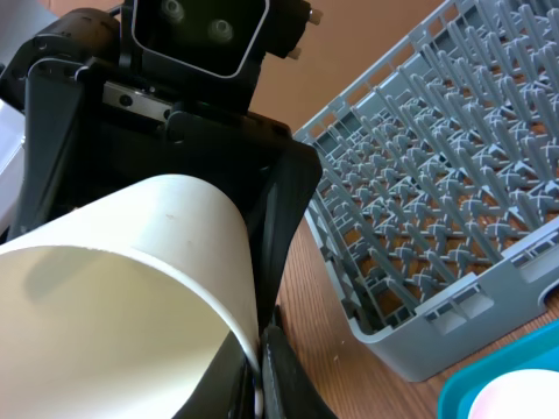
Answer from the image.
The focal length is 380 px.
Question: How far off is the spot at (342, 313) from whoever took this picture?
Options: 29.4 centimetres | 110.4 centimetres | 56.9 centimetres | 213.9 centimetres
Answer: 56.9 centimetres

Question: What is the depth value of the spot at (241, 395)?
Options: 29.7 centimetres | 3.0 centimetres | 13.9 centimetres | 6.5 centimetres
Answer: 6.5 centimetres

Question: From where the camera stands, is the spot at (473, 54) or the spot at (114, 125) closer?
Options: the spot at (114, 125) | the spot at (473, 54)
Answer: the spot at (114, 125)

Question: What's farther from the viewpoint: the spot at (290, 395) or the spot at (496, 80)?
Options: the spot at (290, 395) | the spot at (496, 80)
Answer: the spot at (496, 80)

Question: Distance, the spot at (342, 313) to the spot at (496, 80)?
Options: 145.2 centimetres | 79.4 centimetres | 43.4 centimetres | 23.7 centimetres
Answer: 43.4 centimetres

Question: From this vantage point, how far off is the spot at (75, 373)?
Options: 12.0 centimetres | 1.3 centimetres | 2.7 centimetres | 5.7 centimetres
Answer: 12.0 centimetres

